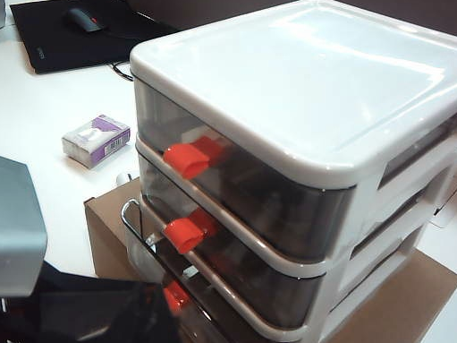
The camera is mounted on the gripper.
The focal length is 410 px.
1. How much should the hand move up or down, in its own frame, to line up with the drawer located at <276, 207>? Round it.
Down by 0.03 m.
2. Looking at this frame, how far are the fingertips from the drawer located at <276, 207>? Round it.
0.08 m.
